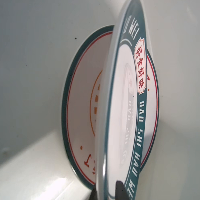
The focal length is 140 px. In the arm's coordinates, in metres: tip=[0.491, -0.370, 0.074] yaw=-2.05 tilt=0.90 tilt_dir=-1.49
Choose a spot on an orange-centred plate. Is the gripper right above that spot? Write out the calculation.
Orange-centred plate: pixel (84, 103)
Going straight down, the gripper lands at: (65, 165)
Gap right in the picture: about 0.017 m
Gap up in the picture: about 0.055 m
Picture right, in the arm's axes = (cos(yaw), sin(yaw)) = (cos(-2.05), sin(-2.05)) = (-0.461, -0.887)
Picture up, in the arm's axes = (-sin(yaw), cos(yaw)) = (0.887, -0.461)
Move = gap right * picture right + gap up * picture up = 0.017 * (-0.461, -0.887) + 0.055 * (0.887, -0.461) = (0.041, -0.040) m
New position = tip + move = (0.491, -0.370) + (0.041, -0.040) = (0.532, -0.410) m
Distance to move = sqrt(0.041^2 + (-0.040)^2) = 0.057 m
Lined up (within 0.02 m)? 0.057 >= 0.02, so no
